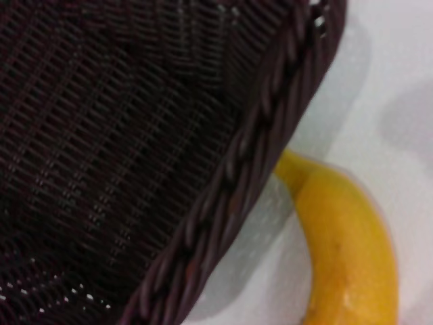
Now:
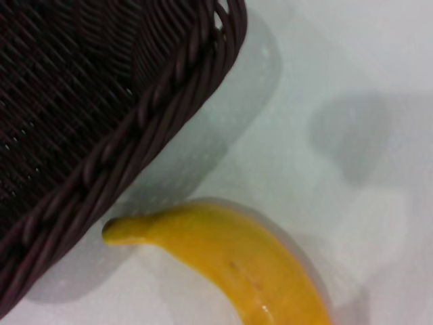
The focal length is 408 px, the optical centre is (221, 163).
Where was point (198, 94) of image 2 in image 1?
[316, 71]
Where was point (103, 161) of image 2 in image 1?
[240, 155]
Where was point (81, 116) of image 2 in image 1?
[184, 136]
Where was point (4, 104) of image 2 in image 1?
[114, 140]
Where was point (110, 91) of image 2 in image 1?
[205, 106]
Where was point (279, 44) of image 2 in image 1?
[362, 19]
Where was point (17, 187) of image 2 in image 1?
[141, 213]
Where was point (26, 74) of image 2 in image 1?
[127, 109]
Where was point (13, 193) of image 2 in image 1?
[138, 219]
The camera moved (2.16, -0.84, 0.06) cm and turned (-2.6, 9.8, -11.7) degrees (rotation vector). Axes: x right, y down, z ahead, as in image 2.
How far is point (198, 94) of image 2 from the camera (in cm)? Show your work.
Match in image 1: (316, 71)
Lens distortion: small
With the camera's turn undone = (316, 71) rotated by (2.6, -9.8, 11.7) degrees = (264, 68)
Parallax in x = 264 − 198 = 66 px
Pixels from centre = 264 − 221 = 43 px
Depth = (focal length × move right − pixels from centre × move ahead) ÷ parallax = (408 × 2.16 − 43 × 0.06) ÷ 66 = (881.28 − 2.58) ÷ 66 = 878.7 ÷ 66 = 13.3 cm
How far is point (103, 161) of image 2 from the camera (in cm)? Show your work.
Match in image 1: (240, 155)
Lens distortion: small
With the camera's turn undone = (240, 155) rotated by (2.6, -9.8, 11.7) degrees = (174, 133)
Parallax in x = 174 − 103 = 71 px
Pixels from centre = 174 − 221 = -47 px
Depth = (focal length × move right − pixels from centre × move ahead) ÷ parallax = (408 × 2.16 − (-47) × 0.06) ÷ 71 = (881.28 − (-2.82)) ÷ 71 = 884.1 ÷ 71 = 12.5 cm
